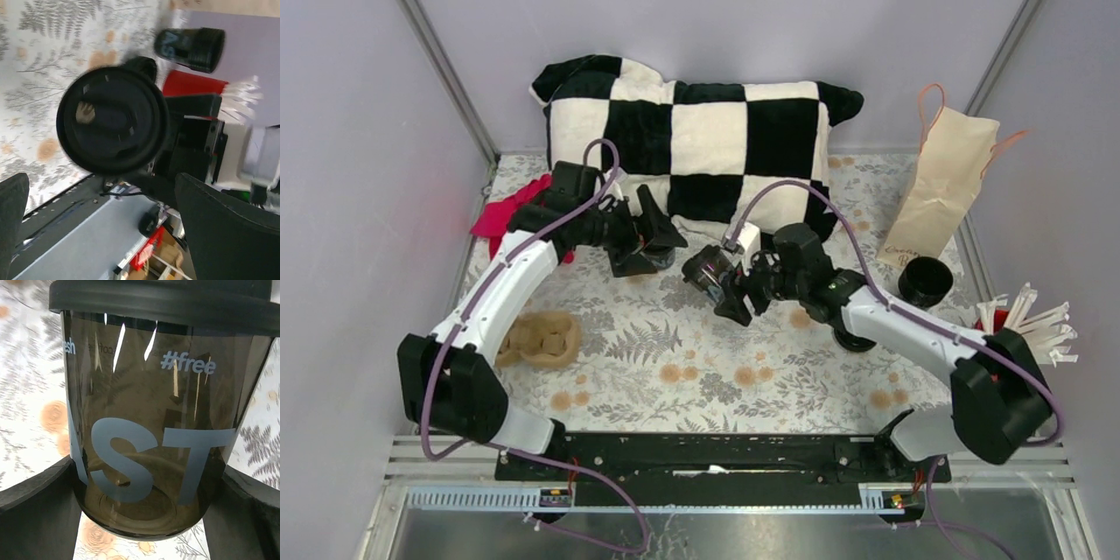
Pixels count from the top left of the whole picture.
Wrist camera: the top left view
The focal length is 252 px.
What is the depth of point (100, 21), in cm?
41.3
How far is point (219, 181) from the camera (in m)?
0.225
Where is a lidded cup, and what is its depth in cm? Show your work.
Position in the image: (112, 122)
Edge pixels: (56, 120), (168, 120)
Span in the image = 168 − 56 = 112 px
Physical span ≈ 8.2 cm
Depth = focal length × physical span ÷ span in the image = 252 × 8.2 ÷ 112 = 18.4 cm
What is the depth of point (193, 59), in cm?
51.9
